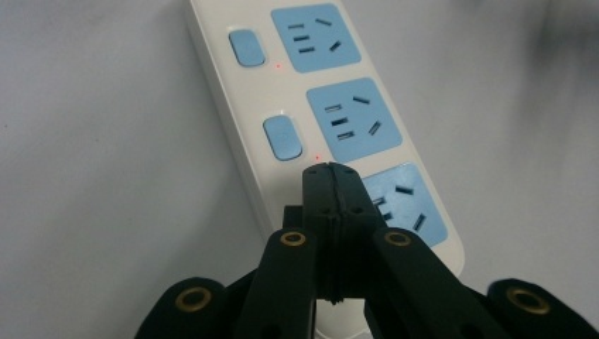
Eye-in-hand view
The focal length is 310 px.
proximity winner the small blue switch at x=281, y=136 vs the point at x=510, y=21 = the small blue switch at x=281, y=136
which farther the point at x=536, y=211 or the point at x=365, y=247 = the point at x=536, y=211
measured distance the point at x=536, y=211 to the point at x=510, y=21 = 14.6 cm
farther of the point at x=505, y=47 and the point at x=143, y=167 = the point at x=505, y=47
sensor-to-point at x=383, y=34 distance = 19.0 cm
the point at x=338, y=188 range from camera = 8.6 cm
